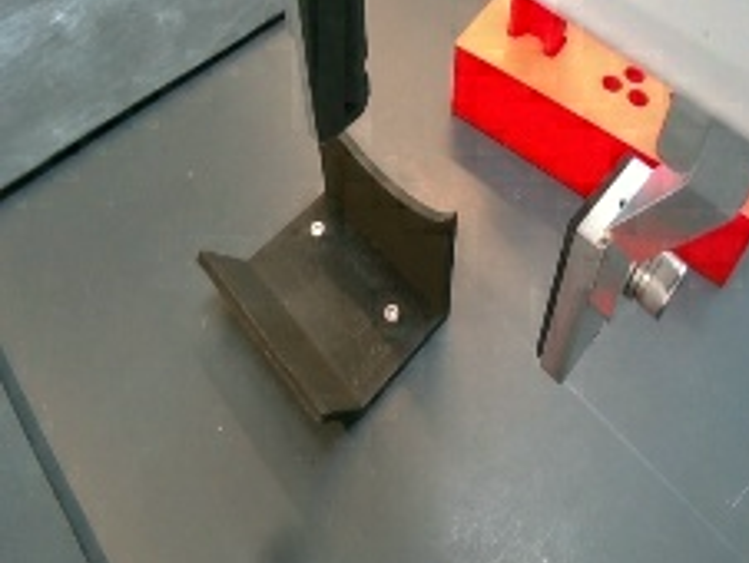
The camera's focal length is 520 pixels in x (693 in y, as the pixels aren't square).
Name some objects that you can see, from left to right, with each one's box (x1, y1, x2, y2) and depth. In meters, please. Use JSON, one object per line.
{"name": "black plastic bracket", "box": [199, 136, 457, 421], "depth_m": 0.344}
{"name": "red wooden block", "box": [454, 46, 653, 195], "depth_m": 0.393}

